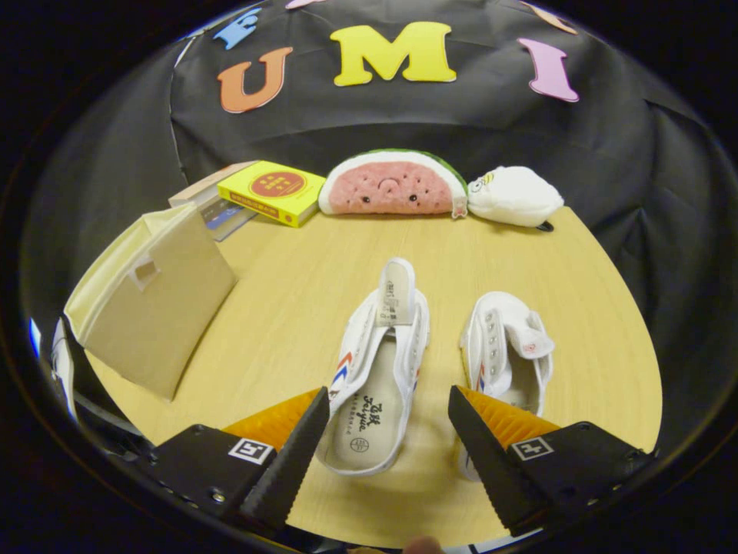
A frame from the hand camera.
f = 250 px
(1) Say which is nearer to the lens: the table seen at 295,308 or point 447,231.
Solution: The table seen at 295,308.
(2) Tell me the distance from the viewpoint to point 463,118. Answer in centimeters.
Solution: 52.5 centimeters.
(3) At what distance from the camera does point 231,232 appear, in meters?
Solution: 0.527 meters.
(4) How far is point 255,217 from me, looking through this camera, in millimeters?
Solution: 567 millimeters.
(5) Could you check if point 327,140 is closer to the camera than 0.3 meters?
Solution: No.
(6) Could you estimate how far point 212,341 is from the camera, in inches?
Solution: 11.5 inches.
